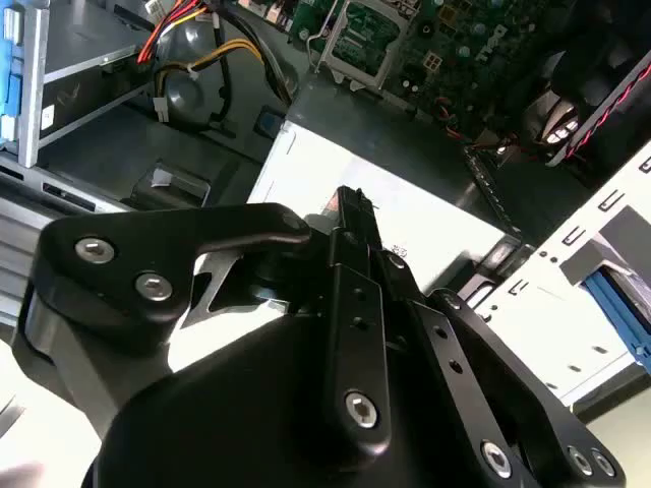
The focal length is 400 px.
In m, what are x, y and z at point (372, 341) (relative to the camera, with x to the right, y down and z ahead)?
(0.010, 0.020, 0.080)

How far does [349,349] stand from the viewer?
0.075 meters

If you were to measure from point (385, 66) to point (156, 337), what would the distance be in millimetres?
262

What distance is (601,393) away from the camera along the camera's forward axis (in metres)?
1.798

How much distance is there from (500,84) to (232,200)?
21.7 centimetres

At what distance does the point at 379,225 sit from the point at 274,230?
0.369 feet

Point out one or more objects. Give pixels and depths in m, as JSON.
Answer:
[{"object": "power-supply box", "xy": [428, 218], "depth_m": 0.209}]

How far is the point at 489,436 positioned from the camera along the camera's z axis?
0.224 ft

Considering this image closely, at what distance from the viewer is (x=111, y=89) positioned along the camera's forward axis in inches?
10.26

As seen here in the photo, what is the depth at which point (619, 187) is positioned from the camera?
6.95 inches

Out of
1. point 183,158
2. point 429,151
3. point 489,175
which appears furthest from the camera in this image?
point 183,158

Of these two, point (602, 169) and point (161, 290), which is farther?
point (602, 169)

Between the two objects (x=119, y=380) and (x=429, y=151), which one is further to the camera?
(x=429, y=151)

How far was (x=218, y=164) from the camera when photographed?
0.324 meters

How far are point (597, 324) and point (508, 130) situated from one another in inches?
13.00

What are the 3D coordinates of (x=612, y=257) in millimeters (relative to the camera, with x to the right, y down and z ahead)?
(262, 14, 361)

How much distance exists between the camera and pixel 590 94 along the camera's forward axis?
0.637ft

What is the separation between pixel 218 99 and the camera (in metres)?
0.329
